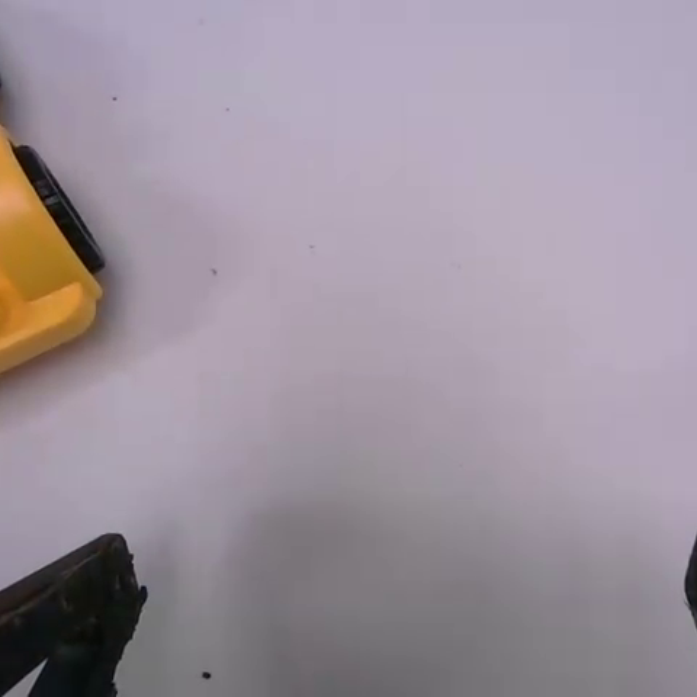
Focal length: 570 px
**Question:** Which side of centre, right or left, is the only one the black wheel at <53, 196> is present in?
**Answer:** Left.

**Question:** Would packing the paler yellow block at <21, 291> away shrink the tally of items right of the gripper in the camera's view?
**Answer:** No.

